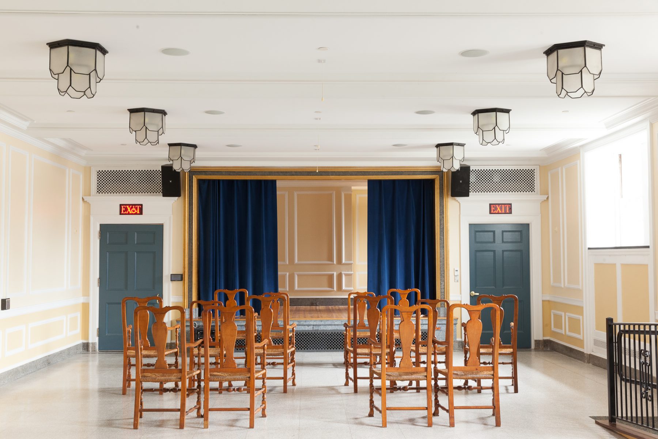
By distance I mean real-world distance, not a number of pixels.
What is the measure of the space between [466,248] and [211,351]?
4.63 m

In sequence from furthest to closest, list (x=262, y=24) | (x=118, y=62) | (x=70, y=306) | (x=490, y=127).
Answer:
(x=70, y=306)
(x=490, y=127)
(x=118, y=62)
(x=262, y=24)

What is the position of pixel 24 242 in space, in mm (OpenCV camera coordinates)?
(-3646, 278, 7180)

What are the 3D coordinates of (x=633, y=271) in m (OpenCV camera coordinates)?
(3.44, 0.59, 6.78)

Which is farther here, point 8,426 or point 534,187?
point 534,187

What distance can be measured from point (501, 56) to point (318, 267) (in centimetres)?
761

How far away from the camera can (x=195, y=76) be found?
4984 mm

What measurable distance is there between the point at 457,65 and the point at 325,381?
3.84 meters

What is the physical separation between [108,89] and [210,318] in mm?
2211

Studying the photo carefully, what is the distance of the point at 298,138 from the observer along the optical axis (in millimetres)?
7676

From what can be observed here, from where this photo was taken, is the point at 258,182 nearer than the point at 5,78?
No

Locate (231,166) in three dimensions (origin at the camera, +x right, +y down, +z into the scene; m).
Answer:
(-1.53, -0.84, 9.41)

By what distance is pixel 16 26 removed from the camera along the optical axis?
12.5ft

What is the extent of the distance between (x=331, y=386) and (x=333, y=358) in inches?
70.0

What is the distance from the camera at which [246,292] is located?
7.40 meters

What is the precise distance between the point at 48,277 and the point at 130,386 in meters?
2.31

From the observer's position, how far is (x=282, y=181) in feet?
37.7

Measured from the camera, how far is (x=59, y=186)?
8.30 metres

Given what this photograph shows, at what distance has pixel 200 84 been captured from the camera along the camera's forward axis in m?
5.17

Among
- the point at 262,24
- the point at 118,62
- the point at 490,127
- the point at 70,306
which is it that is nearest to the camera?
the point at 262,24

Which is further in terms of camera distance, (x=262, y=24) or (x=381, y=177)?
(x=381, y=177)

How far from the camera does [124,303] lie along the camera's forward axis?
5.82m

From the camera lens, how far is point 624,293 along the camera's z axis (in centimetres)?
697
